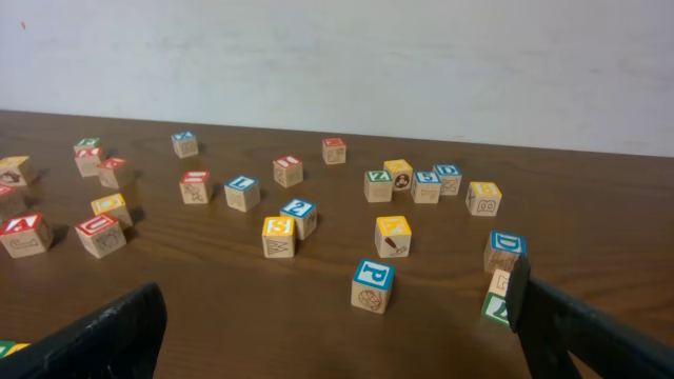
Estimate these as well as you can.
**Question:** Test item: indicate whether the yellow block located at x=394, y=226 is located left or right of the gripper.
**Answer:** Right, that's it.

**Question:** Along the gripper's forward direction, how far do the fingertips have left to the red-lettered cube located at x=26, y=236 in inches?
**Answer:** That'd be 8 inches.

**Question:** Measure the sideways offset of the red-lettered cube located at x=26, y=236 from the jaws. Report lengths in inches.
**Answer:** Estimate: 12 inches to the left.

**Question:** What's the depth of the yellow block located at x=394, y=226 in this frame in inches?
**Answer:** The camera is 13 inches from the yellow block located at x=394, y=226.

